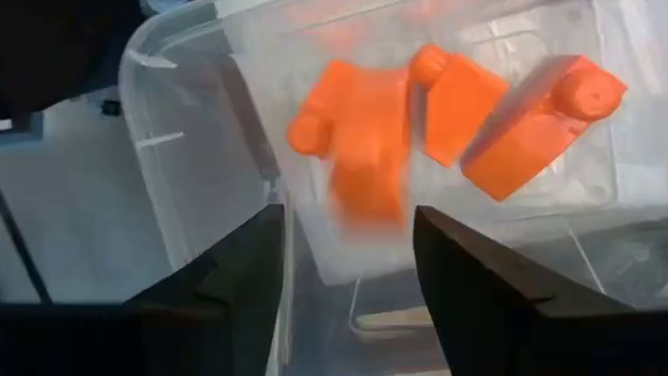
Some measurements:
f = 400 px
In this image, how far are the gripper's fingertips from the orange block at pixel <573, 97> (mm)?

165 mm from the fingertips.

